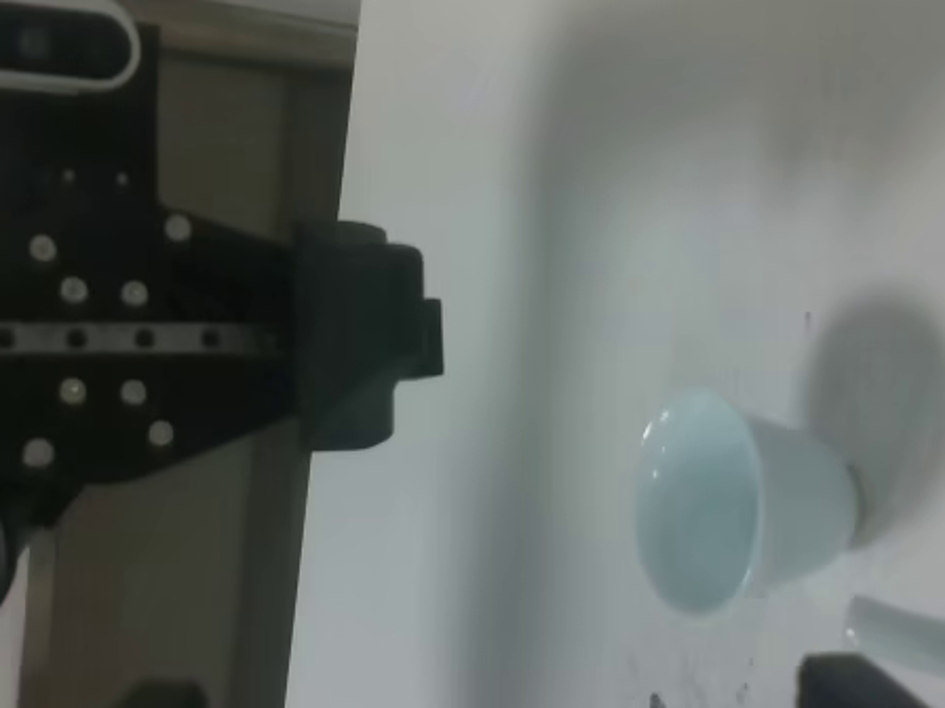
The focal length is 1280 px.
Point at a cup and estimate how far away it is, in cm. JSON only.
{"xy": [733, 532], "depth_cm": 32.6}
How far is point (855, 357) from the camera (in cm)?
32.4
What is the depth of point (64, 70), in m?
0.244
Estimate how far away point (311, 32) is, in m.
1.085
